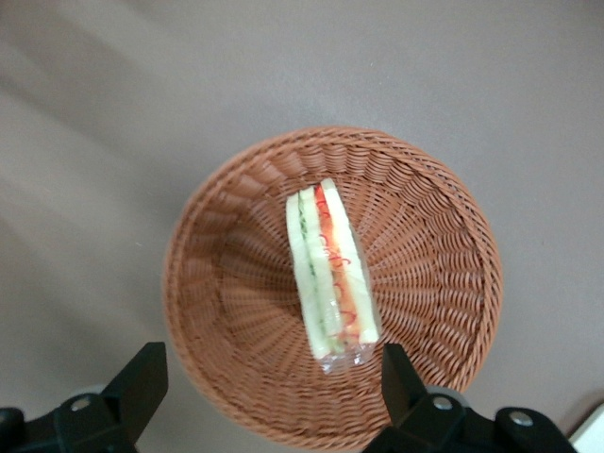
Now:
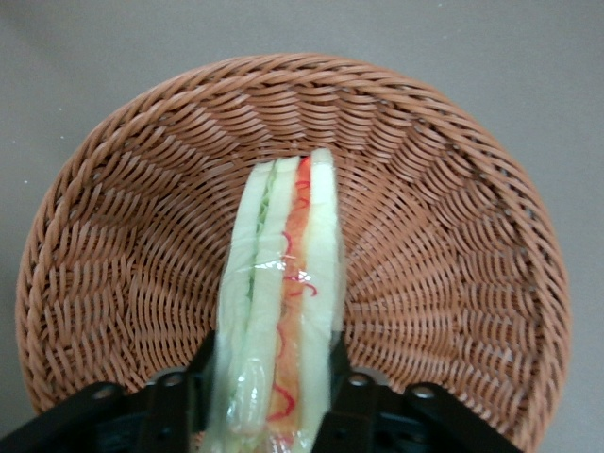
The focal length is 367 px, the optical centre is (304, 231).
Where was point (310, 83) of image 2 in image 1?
[305, 146]
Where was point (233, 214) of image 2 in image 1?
[276, 231]
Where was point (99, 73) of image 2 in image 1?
[168, 163]
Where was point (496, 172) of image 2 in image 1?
[427, 169]
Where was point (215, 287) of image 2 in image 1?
[275, 280]
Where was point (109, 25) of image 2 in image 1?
[168, 133]
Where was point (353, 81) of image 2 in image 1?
[329, 139]
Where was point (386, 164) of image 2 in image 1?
[363, 176]
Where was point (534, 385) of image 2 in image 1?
[484, 290]
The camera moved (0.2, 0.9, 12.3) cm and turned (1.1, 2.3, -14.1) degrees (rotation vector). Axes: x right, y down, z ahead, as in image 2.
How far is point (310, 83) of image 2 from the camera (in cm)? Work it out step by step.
Match in image 1: (305, 146)
Lens distortion: small
With the camera's turn undone = (305, 146) rotated by (-1.1, -2.3, 14.1) degrees = (310, 154)
Shift in y = 154 - 83 = 71 px
Pixels from centre = 154 - 231 = -77 px
Depth = (focal length × move down - pixels from centre × move ahead) / shift = (367 × 0.9 - (-77) × 12.3) / 71 = (330.3 - (-947.1)) / 71 = 1277.4 / 71 = 18.0 cm
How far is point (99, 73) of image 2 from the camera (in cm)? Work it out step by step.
Match in image 1: (168, 163)
Lens distortion: small
With the camera's turn undone = (168, 163) rotated by (-1.1, -2.3, 14.1) degrees = (172, 136)
Shift in x = 172 - 99 = 73 px
Pixels from centre = 172 - 304 = -132 px
Depth = (focal length × move right - pixels from centre × move ahead) / shift = (367 × 0.2 - (-132) × 12.3) / 73 = (73.4 - (-1623.6)) / 73 = 1697 / 73 = 23.2 cm
